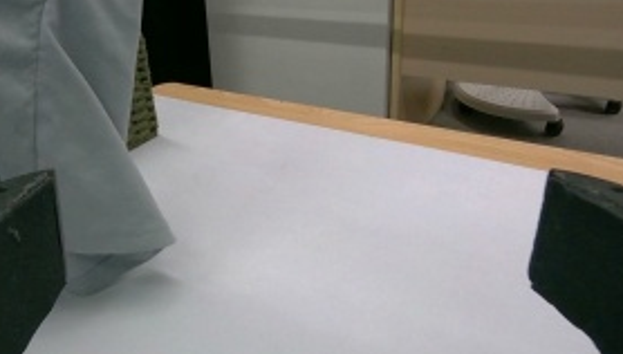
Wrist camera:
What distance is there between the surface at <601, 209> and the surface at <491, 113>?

Around 1957 millimeters, point to point.

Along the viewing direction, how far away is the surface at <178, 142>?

It's 519 millimeters away.

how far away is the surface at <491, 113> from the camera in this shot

Approximately 1920 millimeters.

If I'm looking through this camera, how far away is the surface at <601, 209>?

82 millimeters, roughly.

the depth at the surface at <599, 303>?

That's 84 millimeters.

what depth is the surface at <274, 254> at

The depth is 351 millimeters.

